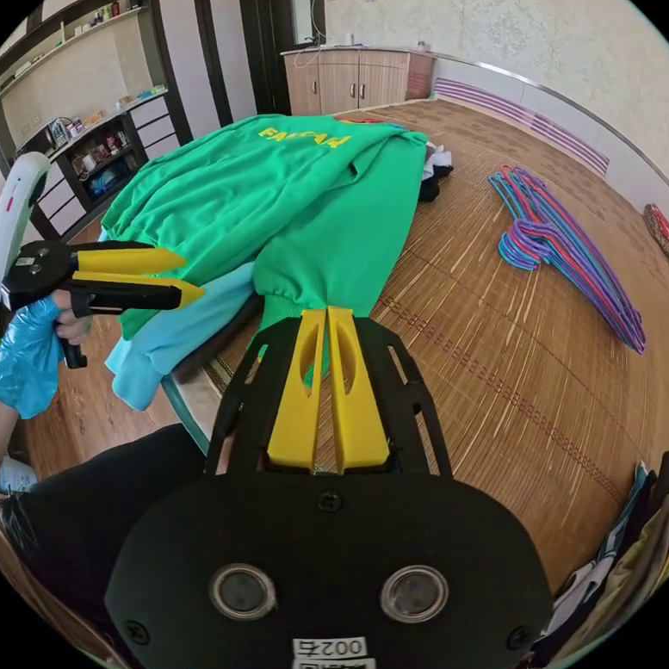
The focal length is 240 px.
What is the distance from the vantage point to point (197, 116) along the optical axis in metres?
1.98

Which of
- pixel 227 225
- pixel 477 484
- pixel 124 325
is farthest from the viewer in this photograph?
pixel 227 225

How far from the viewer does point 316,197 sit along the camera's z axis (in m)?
0.34

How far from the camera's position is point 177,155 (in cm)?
51.3

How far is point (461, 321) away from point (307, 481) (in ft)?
1.07

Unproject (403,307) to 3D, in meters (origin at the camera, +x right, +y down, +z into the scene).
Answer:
(0.096, -0.037, 0.326)

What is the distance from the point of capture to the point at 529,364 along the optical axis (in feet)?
0.93

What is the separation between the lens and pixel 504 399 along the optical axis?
0.26 meters

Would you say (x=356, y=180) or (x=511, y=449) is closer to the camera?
(x=511, y=449)

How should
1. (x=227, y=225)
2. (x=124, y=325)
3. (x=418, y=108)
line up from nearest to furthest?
1. (x=124, y=325)
2. (x=227, y=225)
3. (x=418, y=108)

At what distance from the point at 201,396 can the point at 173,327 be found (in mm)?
92

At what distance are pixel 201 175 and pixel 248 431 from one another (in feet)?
1.90

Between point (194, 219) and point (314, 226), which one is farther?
point (194, 219)

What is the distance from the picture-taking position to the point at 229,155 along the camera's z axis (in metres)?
0.51

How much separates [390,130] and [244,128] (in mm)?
517

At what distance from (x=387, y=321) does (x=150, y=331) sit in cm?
30.8

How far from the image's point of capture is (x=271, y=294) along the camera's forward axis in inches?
11.70

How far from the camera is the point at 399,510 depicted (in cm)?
4.6

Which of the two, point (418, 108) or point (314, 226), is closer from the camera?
point (314, 226)

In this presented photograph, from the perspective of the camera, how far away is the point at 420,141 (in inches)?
16.02

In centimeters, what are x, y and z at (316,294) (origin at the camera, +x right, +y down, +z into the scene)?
(-2.3, -5.1, 29.7)

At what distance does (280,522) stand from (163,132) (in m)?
3.72

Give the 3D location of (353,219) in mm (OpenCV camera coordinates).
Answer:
(30, -177, 348)
